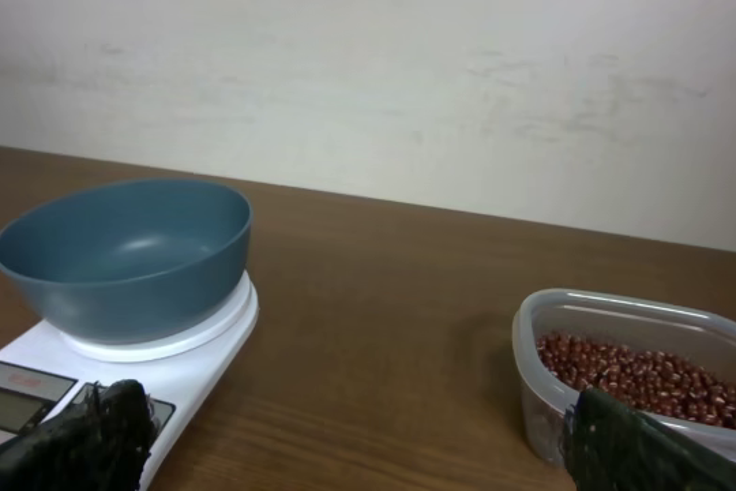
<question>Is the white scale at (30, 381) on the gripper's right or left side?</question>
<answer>left</answer>
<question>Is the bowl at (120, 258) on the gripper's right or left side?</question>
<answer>left</answer>
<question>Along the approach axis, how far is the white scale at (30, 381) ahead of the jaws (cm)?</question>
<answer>15.2cm</answer>
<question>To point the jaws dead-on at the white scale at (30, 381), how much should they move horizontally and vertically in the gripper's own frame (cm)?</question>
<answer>22.1cm left, then 13.1cm down</answer>
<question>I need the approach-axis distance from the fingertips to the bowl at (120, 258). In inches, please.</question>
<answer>10.6in</answer>
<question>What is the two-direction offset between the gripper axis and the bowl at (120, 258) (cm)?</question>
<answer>21.4cm left, then 9.9cm down</answer>
